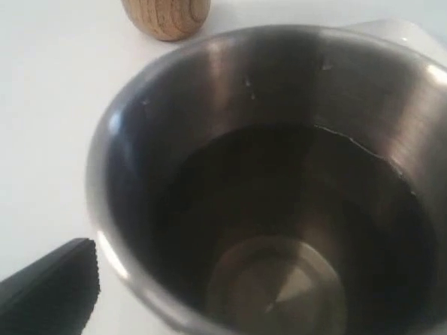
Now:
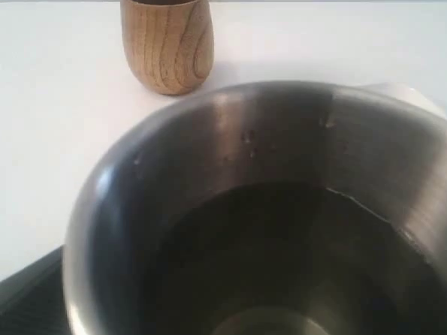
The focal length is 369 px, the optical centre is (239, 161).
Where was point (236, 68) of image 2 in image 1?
[234, 10]
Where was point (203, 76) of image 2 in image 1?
[200, 20]
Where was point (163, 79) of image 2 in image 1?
[160, 24]
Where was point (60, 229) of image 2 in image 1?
[75, 175]
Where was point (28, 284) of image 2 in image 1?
on the gripper
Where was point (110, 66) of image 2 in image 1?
[107, 13]
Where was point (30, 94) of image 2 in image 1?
[30, 45]
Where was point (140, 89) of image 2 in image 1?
[139, 36]
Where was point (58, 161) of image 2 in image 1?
[65, 111]
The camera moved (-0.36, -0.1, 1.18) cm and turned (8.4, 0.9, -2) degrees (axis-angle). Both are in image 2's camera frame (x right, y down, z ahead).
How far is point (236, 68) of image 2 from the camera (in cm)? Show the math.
In image 1: (234, 10)
Lens distortion: small
With the camera's turn undone = (234, 10) rotated by (-8.4, -0.9, 2) degrees = (233, 70)
Disparity in x = 233 - 236 = -3 px, too small to triangulate
Depth ≈ 38.1 cm
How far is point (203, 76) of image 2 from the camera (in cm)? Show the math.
In image 1: (200, 20)
Lens distortion: small
With the camera's turn undone = (200, 20) rotated by (-8.4, -0.9, 2) degrees = (200, 78)
Disparity in x = 200 - 203 = -3 px, too small to triangulate
Depth ≈ 32.1 cm
